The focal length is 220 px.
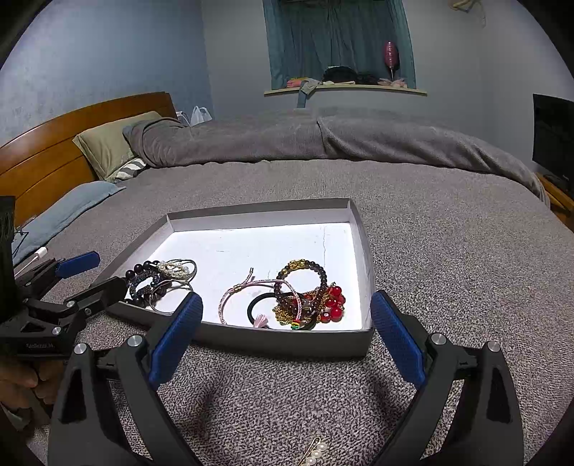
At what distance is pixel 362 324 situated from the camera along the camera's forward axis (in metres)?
0.15

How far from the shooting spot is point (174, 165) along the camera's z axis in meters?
0.87

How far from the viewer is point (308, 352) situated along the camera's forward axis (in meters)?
0.13

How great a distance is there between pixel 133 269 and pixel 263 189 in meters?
0.30

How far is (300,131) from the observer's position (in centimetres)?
63.8

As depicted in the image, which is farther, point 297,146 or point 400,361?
point 297,146

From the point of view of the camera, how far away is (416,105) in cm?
154.9

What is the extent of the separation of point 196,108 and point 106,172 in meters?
1.33

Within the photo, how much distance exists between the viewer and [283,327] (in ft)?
0.54

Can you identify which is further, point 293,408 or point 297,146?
point 297,146

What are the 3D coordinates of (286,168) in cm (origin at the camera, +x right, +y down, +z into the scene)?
(0.6, -17.6, 56.7)

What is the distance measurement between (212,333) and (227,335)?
12 mm

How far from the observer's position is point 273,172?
21.93 inches

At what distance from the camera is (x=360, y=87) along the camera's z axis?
1.66 metres

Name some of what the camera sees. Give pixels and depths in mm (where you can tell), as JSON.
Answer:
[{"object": "pink cord bracelet", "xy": [230, 298]}, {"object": "shallow grey box", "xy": [287, 346], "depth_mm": 132}, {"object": "dark bead bracelet", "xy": [142, 271]}, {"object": "pearl hair pin", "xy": [315, 453]}, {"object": "wooden headboard", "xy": [54, 151]}, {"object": "black hair tie", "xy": [257, 305]}]

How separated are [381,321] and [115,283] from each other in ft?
0.56

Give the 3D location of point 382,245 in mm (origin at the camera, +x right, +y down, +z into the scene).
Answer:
(113, 12, 235)

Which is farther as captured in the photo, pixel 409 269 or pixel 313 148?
pixel 313 148
